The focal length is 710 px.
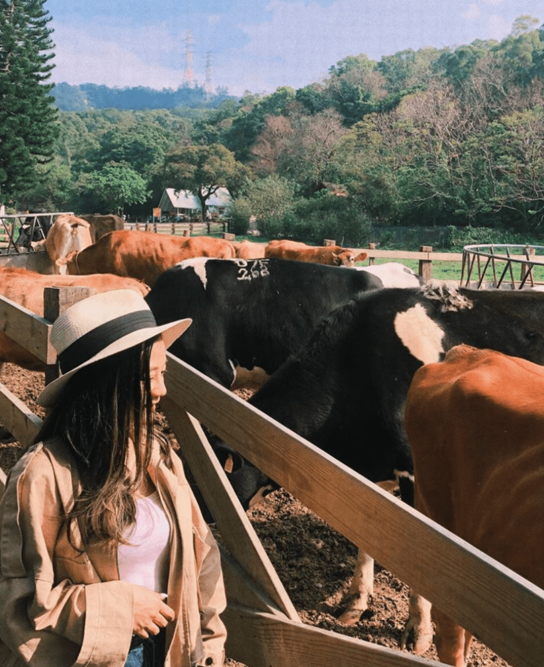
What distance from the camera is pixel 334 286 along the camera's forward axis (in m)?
7.32

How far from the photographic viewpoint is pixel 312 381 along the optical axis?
444cm

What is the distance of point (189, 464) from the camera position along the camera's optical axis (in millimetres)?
2594

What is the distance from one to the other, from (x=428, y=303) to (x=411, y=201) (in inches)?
1555

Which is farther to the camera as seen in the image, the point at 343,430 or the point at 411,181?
the point at 411,181

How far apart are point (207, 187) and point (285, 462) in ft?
228

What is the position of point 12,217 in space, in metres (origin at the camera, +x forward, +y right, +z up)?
(18.85, -6.81, 3.04)

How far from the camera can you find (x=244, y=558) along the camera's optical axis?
2302 mm

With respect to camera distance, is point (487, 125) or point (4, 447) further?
point (487, 125)

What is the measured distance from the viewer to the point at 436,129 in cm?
4574

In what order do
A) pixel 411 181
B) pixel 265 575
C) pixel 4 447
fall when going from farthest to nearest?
pixel 411 181, pixel 4 447, pixel 265 575

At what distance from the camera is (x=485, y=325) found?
4.85m

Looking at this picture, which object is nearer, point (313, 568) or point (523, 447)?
point (523, 447)

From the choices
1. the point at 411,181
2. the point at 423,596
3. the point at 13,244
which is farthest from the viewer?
the point at 411,181

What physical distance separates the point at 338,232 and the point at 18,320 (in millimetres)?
39005

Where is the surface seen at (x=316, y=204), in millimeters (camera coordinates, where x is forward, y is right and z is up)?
(45171, 2857, 8188)

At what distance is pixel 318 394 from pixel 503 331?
146 centimetres

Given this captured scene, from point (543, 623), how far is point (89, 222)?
17727mm

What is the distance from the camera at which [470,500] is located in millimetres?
2896

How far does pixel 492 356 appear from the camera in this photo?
357 cm

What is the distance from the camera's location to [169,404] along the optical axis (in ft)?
8.91

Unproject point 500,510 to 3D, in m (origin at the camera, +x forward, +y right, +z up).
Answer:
(2.62, 0.85, -0.65)

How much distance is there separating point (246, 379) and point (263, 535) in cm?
243
